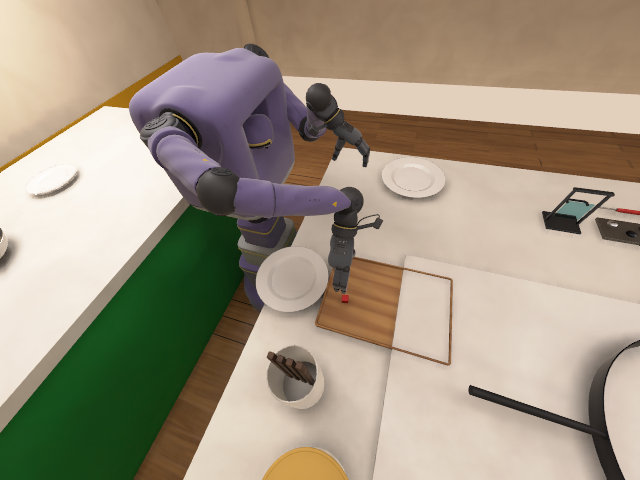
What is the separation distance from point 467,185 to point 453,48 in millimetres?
3265

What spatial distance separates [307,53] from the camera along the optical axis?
3818mm

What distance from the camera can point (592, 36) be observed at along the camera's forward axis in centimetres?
280.8

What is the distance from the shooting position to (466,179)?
114.2 cm

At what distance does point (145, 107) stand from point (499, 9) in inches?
158.12

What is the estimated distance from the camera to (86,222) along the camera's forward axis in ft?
3.827

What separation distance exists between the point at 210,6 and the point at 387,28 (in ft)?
7.226

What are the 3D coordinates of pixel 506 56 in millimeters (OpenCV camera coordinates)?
(2335, -2297, 3157)

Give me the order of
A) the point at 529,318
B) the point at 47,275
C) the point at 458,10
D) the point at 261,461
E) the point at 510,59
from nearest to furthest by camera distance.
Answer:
the point at 261,461, the point at 529,318, the point at 47,275, the point at 458,10, the point at 510,59

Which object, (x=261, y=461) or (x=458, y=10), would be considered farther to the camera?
(x=458, y=10)

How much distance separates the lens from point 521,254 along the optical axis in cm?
89.8

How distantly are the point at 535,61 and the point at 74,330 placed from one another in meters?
4.867

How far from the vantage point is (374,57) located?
3.595m

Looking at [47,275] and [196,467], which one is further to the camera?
[47,275]

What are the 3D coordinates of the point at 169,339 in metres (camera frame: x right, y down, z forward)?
(-0.808, 0.534, 1.354)

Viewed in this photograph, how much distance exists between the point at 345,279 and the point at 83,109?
2.576m

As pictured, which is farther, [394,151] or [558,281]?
[394,151]

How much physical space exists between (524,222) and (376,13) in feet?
11.812

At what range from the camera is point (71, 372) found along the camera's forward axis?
92.0 cm

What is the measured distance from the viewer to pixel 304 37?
12.027ft

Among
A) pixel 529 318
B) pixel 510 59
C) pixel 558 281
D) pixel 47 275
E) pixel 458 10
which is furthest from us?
pixel 510 59

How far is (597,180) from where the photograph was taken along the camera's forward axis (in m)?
1.077

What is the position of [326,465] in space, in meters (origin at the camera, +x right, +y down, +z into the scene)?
(0.012, 0.422, 0.472)
